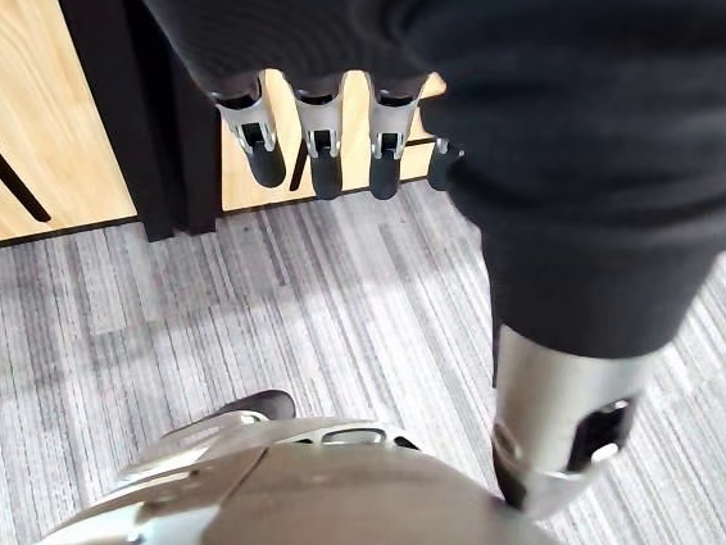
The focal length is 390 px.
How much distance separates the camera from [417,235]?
30.31 inches

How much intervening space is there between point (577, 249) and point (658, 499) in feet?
2.972

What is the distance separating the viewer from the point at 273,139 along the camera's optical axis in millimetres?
159

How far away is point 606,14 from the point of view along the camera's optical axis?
0.042 meters

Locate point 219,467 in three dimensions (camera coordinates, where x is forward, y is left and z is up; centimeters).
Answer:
(11.7, 4.4, -6.0)

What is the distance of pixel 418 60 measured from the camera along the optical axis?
61 mm

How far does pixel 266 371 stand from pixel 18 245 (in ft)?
1.361

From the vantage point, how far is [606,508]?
64.9cm

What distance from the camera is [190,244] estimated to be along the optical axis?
648mm

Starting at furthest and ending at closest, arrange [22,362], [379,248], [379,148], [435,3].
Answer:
[379,248]
[22,362]
[379,148]
[435,3]

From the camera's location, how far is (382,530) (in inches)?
3.08

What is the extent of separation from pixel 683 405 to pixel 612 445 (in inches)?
37.06

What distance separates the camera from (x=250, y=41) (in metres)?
0.077

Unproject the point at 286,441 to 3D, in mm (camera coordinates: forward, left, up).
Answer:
(128, 25, -57)

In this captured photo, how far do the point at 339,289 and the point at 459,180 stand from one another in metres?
0.623

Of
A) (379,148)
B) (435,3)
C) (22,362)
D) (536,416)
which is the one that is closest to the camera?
(435,3)

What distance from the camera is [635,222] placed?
0.052 m

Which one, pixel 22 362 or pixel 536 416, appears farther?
pixel 22 362

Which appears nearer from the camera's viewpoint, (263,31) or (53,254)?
(263,31)

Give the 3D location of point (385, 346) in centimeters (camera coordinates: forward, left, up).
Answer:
(66.8, -4.0, -13.0)

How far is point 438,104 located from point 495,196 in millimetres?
18

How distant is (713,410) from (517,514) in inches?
39.61

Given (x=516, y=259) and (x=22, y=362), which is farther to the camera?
(x=22, y=362)
